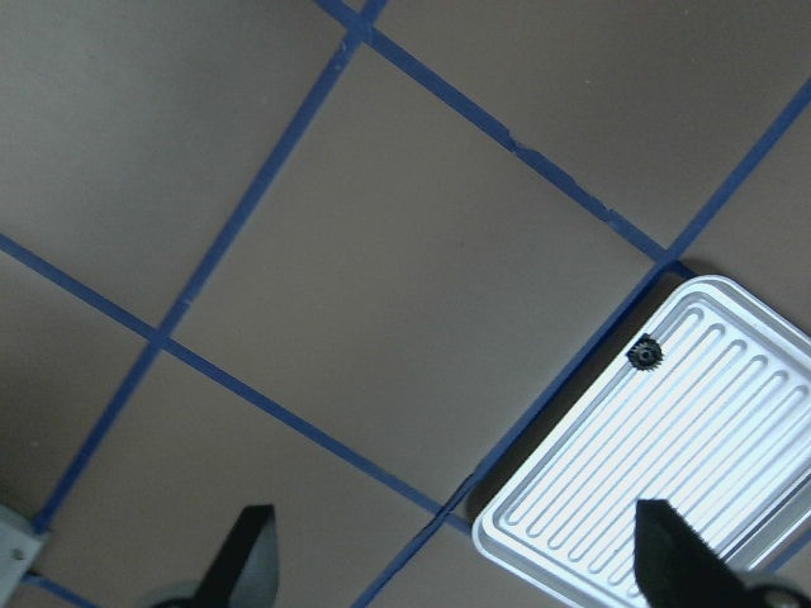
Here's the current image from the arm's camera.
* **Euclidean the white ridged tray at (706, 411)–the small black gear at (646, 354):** 3 inches.
